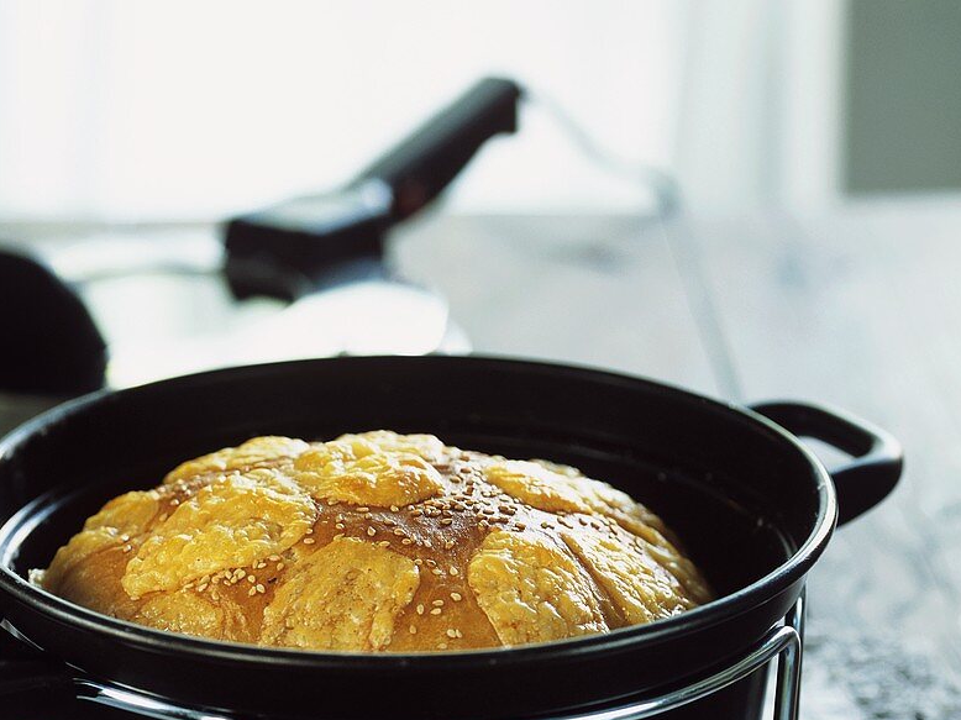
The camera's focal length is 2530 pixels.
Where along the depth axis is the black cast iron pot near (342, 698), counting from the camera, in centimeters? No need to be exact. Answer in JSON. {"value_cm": 64}
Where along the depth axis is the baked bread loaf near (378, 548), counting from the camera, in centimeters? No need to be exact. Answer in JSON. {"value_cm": 71}
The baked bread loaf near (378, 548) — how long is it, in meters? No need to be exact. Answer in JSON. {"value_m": 0.18}
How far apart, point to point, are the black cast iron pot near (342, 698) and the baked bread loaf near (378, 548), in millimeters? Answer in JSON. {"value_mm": 85}
